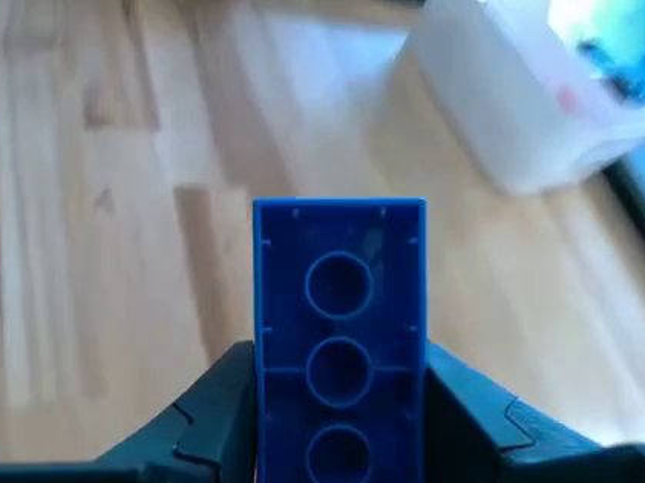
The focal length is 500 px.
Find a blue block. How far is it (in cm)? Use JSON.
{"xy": [340, 331], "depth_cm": 8.8}
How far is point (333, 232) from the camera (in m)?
0.089
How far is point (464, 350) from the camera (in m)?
0.303
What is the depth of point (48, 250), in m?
0.238
